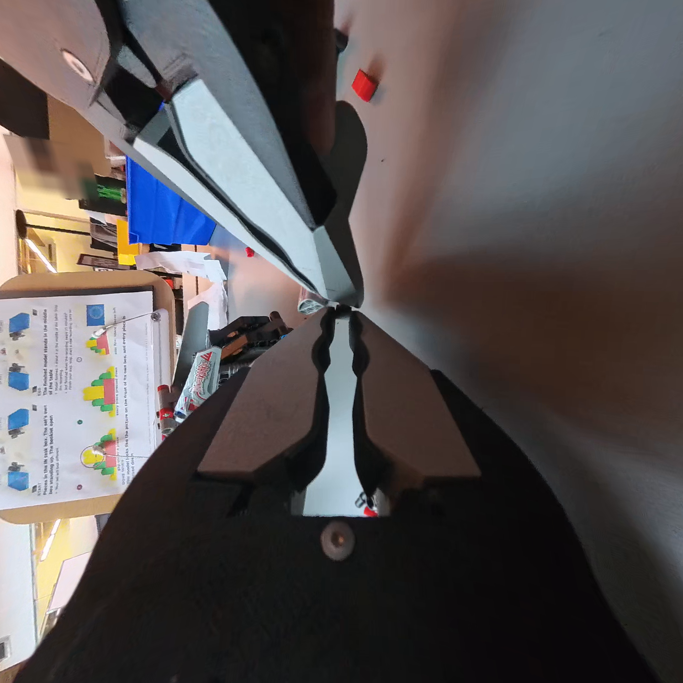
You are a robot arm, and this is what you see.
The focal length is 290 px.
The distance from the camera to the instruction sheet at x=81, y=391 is 16 inches.
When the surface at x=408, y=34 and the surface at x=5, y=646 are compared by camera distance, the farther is the surface at x=5, y=646.
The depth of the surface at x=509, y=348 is 4 inches.
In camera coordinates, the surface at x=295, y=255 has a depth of 4 inches.
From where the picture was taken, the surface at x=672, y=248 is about 3 inches away.
